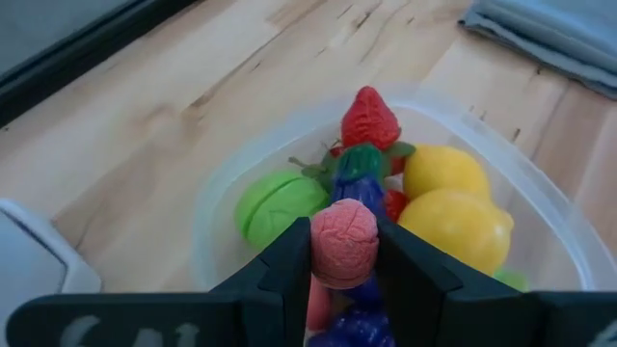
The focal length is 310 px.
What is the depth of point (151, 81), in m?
0.253
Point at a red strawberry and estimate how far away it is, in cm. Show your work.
Location: (369, 124)
Edge pixels: (344, 115), (397, 119)
Span in the image = sqrt((397 - 344)**2 + (119 - 115)**2) = 53 px
True span ~ 2.9 cm
Depth = focal length * true span / span in the image = 310 * 2.9 / 53 = 17.0 cm
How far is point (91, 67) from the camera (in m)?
0.259
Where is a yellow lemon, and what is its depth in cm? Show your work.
Location: (455, 220)
Edge pixels: (417, 198), (508, 249)
Span in the image = sqrt((508 - 417)**2 + (249 - 198)**2) = 104 px
True span ~ 4.2 cm
Depth = focal length * true span / span in the image = 310 * 4.2 / 104 = 12.5 cm
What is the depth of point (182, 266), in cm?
18.3
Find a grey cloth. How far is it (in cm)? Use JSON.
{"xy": [562, 30], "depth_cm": 25.4}
